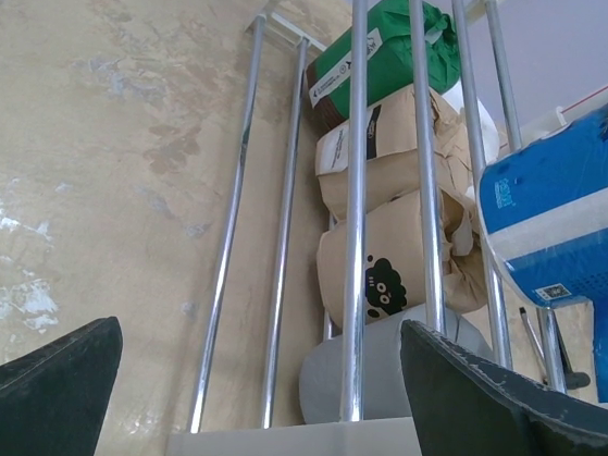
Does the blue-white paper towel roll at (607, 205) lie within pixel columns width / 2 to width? yes
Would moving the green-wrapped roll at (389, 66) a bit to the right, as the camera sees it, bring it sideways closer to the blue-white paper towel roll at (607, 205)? yes
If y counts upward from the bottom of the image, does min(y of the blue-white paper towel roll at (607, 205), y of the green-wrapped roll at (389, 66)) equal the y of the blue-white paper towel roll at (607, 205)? yes
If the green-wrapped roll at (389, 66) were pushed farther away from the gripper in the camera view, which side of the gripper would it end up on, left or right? right
